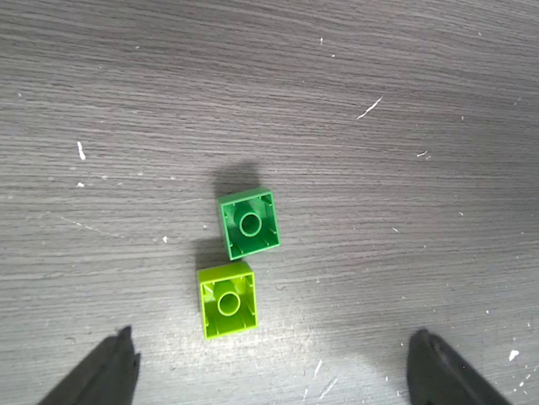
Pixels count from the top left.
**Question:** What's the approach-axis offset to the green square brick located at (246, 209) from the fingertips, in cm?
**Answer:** 11.4

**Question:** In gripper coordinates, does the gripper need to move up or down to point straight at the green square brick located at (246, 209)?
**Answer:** down

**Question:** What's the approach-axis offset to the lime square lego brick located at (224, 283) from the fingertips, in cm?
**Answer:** 9.6

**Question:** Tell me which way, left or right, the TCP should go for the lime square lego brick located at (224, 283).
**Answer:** left

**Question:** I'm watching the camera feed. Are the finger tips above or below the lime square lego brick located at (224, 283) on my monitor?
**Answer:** below

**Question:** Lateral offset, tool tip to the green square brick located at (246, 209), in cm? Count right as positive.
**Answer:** -1.0

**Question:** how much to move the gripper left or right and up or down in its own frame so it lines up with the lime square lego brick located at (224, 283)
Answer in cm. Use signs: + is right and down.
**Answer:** [-2.3, 7.3]

